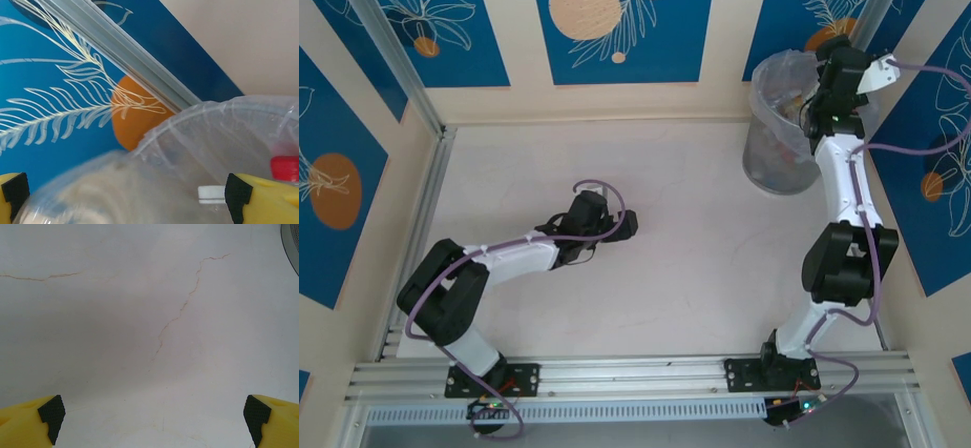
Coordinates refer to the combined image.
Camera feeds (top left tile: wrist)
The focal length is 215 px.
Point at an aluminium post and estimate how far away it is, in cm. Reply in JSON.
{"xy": [114, 43], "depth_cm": 32.0}
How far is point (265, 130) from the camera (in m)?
0.184
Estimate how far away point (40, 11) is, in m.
0.295
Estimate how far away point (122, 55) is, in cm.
33.2
